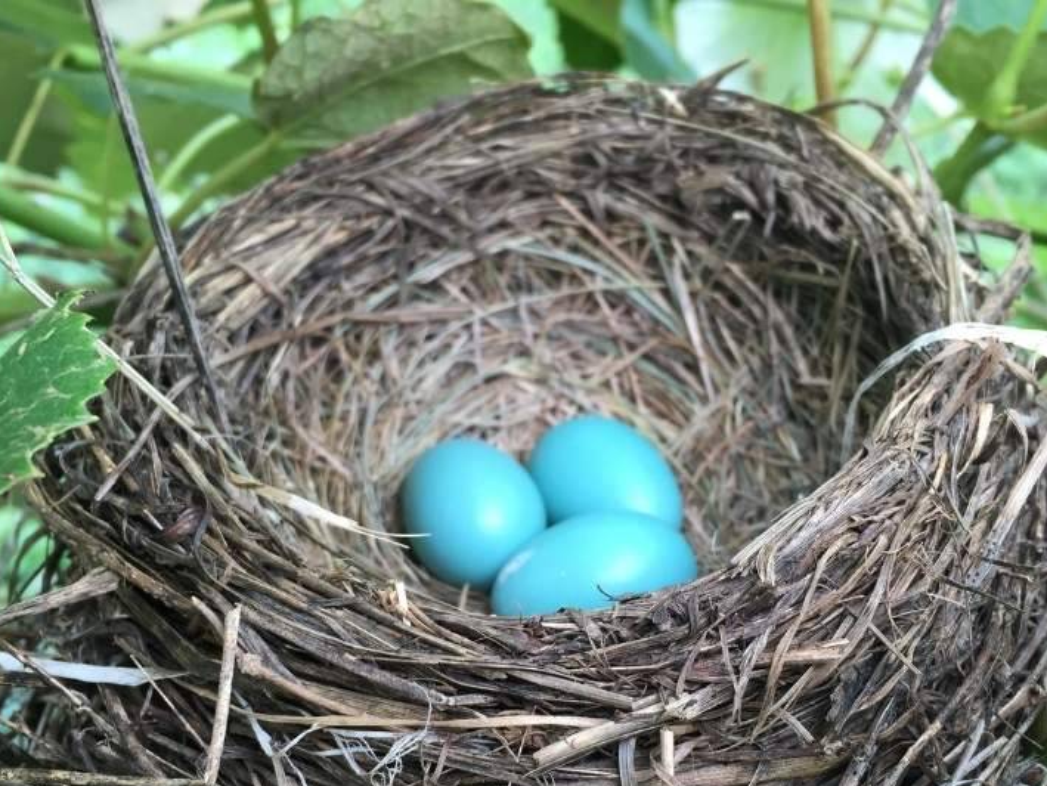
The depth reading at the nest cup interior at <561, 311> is 30.2 centimetres.
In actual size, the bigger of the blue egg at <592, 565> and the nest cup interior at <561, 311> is the nest cup interior.
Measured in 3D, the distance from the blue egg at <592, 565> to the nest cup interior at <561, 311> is 5.8 centimetres.
